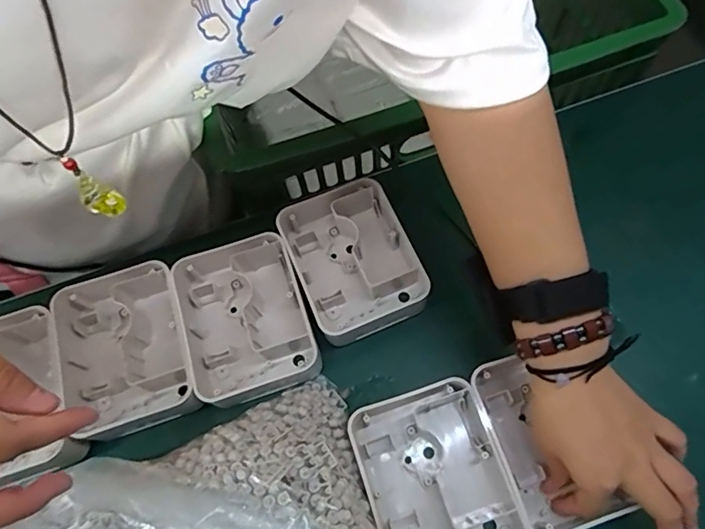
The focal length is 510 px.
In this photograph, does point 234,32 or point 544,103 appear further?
point 544,103

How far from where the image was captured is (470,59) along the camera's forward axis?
26.5 cm

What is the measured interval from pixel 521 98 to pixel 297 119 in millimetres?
622

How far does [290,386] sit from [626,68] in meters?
0.466

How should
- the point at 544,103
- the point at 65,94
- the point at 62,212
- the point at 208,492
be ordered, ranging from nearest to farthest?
the point at 65,94, the point at 544,103, the point at 208,492, the point at 62,212

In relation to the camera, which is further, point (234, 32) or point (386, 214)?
point (386, 214)

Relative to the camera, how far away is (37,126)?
0.749ft

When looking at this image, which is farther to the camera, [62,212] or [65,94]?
[62,212]

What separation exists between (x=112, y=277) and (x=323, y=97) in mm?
551

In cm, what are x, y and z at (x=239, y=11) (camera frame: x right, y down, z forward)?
(-4.7, -10.7, 22.4)

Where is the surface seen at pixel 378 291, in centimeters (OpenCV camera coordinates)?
(2.4, 2.5, 45.1)

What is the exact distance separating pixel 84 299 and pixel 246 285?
5.41 inches

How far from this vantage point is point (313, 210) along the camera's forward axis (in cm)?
47.4

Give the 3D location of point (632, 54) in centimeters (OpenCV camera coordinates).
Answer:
(28.9, -21.5, 51.0)

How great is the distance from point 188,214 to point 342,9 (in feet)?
0.942

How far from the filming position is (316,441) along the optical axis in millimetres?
361

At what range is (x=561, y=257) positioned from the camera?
0.306 metres

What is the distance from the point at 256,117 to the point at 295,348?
52.8cm

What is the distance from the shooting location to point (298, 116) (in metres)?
0.855

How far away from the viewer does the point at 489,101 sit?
28.0 cm

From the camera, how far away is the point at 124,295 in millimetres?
445

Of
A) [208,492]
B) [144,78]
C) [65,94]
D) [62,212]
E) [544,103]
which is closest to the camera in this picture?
[65,94]

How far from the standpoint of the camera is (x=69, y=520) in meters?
0.324
